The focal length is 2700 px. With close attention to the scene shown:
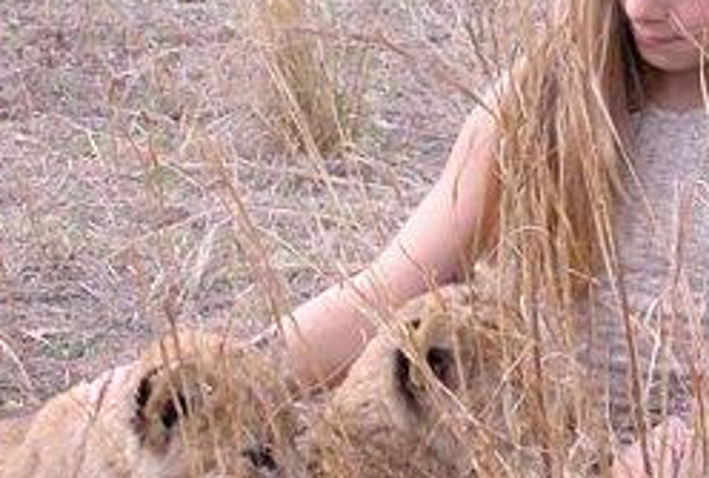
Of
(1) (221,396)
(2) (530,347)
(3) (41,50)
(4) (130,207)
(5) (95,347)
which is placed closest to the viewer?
(2) (530,347)

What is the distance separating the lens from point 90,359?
4637 mm

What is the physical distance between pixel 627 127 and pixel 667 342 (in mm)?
963

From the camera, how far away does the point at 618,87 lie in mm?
3417

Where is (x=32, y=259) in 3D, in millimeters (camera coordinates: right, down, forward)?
(-612, 38, 5181)

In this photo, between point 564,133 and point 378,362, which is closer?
point 564,133

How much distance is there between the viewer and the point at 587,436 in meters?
2.49

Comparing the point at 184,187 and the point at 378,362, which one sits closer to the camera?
the point at 378,362

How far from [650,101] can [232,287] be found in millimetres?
1551

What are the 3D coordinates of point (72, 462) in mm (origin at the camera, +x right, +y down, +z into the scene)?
(-353, 280, 3403)

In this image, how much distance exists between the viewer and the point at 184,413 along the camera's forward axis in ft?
9.55

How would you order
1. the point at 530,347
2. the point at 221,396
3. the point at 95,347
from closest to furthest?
the point at 530,347 → the point at 221,396 → the point at 95,347

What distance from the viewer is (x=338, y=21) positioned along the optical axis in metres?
6.25

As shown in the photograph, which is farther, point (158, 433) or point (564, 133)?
point (158, 433)

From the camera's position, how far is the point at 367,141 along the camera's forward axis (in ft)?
19.7

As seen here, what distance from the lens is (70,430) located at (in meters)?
3.46

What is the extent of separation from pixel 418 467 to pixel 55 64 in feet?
11.8

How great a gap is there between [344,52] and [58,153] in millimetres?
684

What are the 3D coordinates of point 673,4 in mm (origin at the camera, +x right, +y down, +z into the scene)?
(374, -275, 3155)

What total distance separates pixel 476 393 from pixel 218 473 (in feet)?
1.10

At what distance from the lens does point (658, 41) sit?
127 inches

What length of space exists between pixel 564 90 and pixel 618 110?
0.92 metres

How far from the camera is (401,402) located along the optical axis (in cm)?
327
